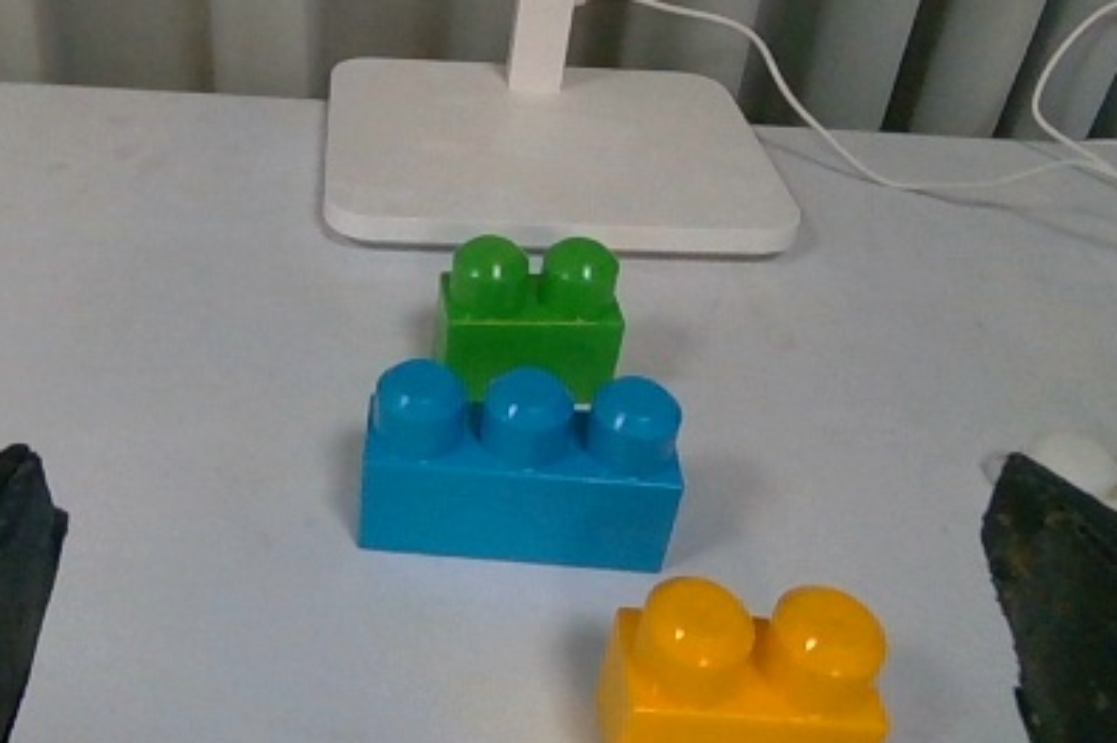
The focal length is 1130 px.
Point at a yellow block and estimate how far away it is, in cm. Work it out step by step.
Pixel: (745, 696)
Opposite edges: (600, 683), (882, 703)
Span in the image = √((882 − 600)² + (703 − 683)²) = 283 px
True span ≈ 6.7 cm
Distance = focal length × true span / span in the image = 1130 × 6.7 / 283 = 26.8 cm
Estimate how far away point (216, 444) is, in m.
0.395
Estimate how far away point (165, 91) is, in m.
0.700
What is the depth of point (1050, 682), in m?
0.089
